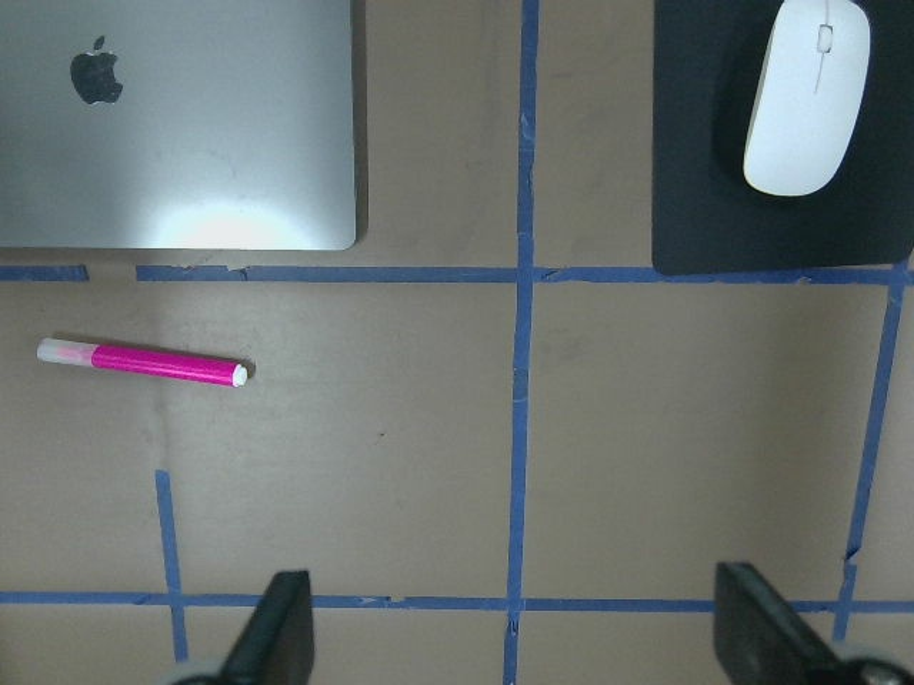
How far should the end effector advance along its axis to be level with the mouse @ 817,56?
1: 11.8 cm 2: 23.3 cm
2
Gripper-to-mouse @ 817,56 alignment offset, please.
1: right by 18.7 cm, then up by 19.3 cm 2: left by 18.7 cm, then up by 19.3 cm 3: right by 18.7 cm, then down by 19.3 cm 4: left by 18.7 cm, then down by 19.3 cm
1
